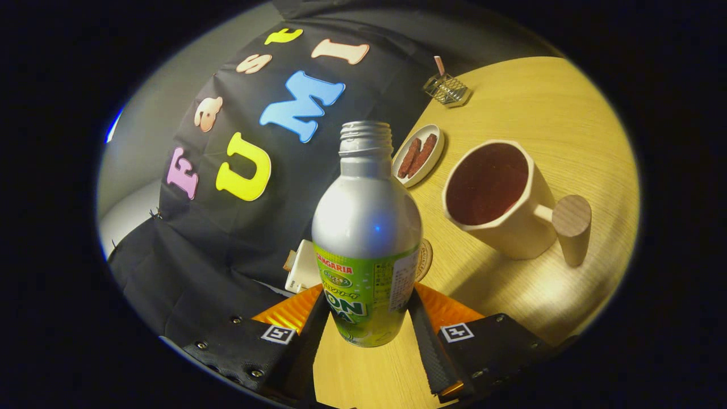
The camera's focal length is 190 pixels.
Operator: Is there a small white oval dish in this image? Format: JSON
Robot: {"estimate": true}
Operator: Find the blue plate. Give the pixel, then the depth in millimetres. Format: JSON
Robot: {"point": null, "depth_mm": null}
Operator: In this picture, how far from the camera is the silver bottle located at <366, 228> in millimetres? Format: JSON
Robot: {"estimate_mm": 80}
